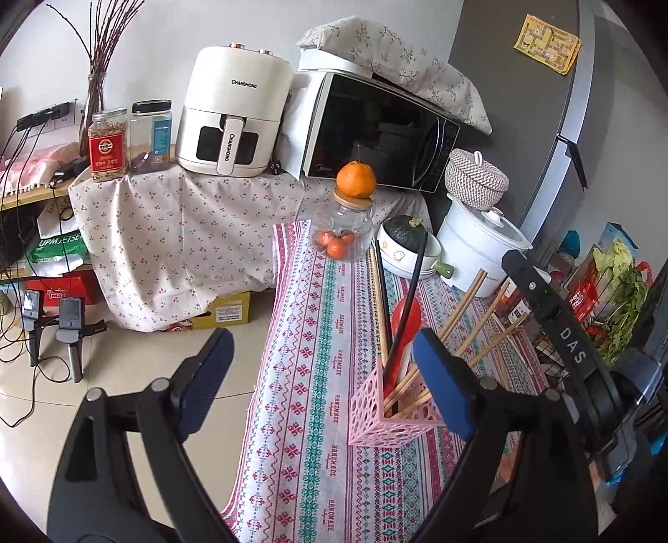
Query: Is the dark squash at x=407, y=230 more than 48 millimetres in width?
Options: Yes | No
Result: Yes
